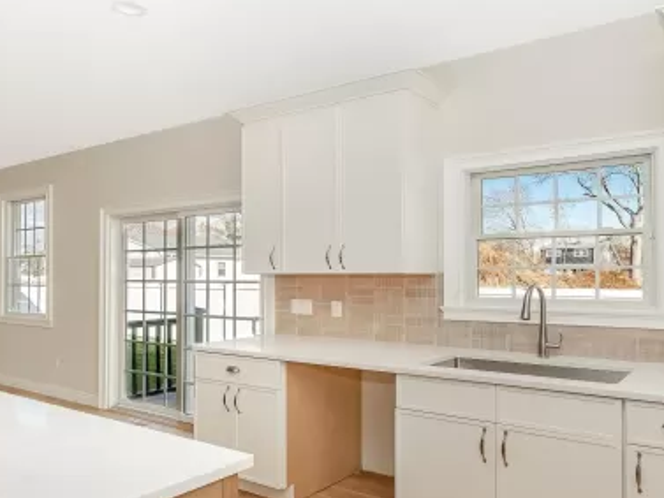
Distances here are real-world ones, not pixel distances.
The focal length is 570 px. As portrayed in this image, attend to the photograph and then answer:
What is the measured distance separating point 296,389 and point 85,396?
3.21 metres

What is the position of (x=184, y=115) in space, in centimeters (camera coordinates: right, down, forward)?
(-108, -99, 451)

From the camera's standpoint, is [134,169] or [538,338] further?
[134,169]

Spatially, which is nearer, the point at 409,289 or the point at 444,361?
the point at 444,361

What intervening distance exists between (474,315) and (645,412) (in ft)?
3.87

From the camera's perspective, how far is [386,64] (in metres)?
3.23

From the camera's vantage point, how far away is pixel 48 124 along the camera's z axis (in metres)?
4.82

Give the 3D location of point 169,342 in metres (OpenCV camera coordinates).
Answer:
(-1.37, 0.82, 5.03)

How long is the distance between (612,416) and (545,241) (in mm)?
1175

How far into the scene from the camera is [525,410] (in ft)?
7.29

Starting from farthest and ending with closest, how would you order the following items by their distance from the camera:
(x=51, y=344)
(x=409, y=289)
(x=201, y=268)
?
(x=51, y=344) > (x=201, y=268) > (x=409, y=289)

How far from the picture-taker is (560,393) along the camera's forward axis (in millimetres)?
2133

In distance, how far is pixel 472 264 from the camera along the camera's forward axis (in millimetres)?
3181

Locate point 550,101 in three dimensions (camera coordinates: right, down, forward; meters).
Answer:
(1.13, -0.75, 2.90)

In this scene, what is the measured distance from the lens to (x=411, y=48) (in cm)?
302

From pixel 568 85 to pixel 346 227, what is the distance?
1382mm

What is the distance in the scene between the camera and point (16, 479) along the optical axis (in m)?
1.14

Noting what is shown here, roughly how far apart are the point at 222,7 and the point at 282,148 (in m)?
1.04

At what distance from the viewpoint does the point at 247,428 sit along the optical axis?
3.20m

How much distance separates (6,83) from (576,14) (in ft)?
11.0

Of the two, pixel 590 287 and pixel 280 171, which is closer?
pixel 590 287

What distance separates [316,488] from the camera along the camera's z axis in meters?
3.23

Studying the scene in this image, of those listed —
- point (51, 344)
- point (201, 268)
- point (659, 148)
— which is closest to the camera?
point (659, 148)
